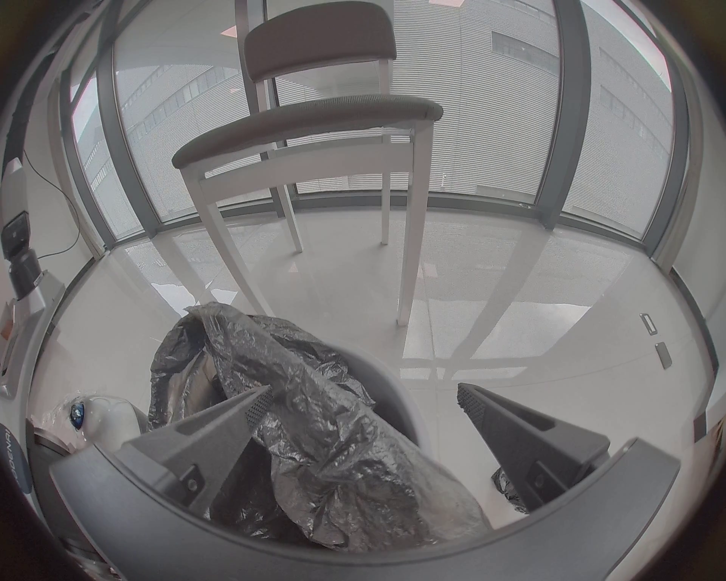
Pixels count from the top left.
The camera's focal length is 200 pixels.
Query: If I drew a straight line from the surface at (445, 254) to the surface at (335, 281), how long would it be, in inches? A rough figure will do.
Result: 16 in
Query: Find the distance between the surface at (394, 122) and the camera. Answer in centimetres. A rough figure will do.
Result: 18 cm
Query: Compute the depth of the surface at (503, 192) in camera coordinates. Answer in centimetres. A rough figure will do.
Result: 87 cm
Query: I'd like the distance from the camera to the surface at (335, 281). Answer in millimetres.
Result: 605 mm
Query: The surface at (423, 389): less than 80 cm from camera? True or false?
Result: true
